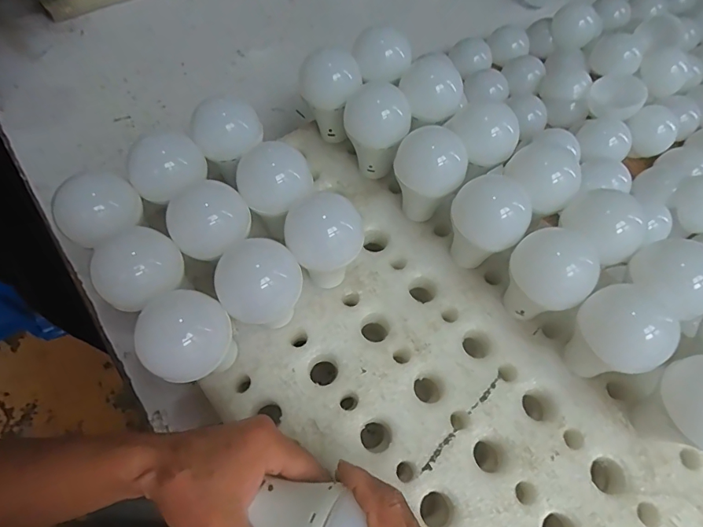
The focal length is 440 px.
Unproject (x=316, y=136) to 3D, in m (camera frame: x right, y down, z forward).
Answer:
(-0.041, -0.147, 0.513)

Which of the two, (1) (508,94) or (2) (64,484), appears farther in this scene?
(1) (508,94)

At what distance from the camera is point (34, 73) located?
63.1cm

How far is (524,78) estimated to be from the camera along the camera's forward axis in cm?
64.7

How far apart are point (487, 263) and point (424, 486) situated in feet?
0.70

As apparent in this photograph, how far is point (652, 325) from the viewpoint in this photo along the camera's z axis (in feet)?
1.06

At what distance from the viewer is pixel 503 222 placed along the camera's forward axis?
0.37 meters

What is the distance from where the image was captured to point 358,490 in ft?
0.89

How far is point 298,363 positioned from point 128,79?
51.1 cm

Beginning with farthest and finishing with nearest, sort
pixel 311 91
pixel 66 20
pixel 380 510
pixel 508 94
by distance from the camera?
pixel 66 20
pixel 508 94
pixel 311 91
pixel 380 510

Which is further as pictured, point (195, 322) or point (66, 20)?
point (66, 20)

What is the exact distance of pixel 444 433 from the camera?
361 mm

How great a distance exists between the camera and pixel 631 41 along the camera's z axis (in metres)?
0.64

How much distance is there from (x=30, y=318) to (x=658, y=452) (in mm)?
1301

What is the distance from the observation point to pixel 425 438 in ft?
1.17

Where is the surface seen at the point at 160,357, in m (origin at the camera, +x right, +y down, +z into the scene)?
(-0.132, 0.065, 0.305)

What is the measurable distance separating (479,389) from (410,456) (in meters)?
0.08

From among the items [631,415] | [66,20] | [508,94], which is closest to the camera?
[631,415]

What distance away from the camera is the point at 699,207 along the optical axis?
0.51 meters

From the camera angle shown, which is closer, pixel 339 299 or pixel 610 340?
pixel 610 340

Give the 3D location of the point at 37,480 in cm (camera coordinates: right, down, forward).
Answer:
(-19.7, 13.6, 27.7)

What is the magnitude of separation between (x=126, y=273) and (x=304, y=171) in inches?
6.53

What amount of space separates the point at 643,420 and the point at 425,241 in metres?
0.24
